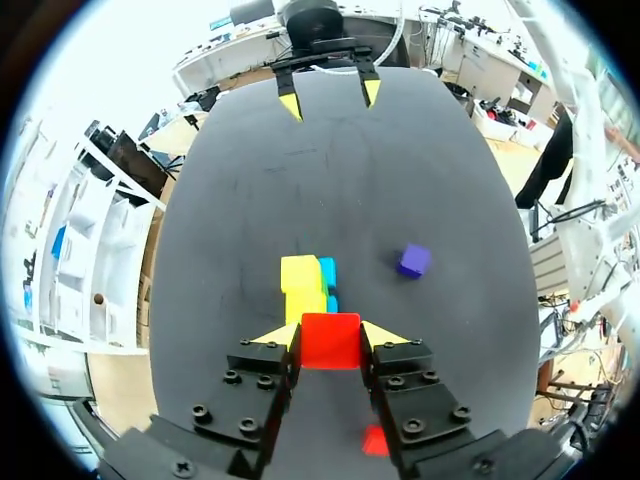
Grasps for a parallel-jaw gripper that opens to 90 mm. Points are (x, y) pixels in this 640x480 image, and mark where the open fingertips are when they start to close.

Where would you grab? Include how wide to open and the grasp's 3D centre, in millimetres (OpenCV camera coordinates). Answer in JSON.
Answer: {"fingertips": [[392, 255], [428, 271]], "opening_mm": 52, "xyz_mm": [102, 24, 251]}

